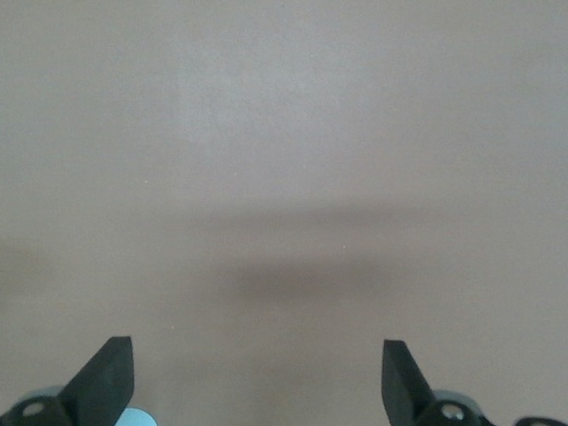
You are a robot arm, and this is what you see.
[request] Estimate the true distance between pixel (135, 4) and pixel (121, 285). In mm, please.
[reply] 360 millimeters
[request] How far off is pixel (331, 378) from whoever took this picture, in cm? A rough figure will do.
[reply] 60 centimeters
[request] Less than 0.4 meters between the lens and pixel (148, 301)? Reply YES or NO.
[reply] NO
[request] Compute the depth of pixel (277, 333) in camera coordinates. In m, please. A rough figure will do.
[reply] 0.59 meters
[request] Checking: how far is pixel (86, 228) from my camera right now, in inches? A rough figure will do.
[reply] 22 inches
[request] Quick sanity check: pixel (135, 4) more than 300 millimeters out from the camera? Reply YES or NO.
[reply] YES
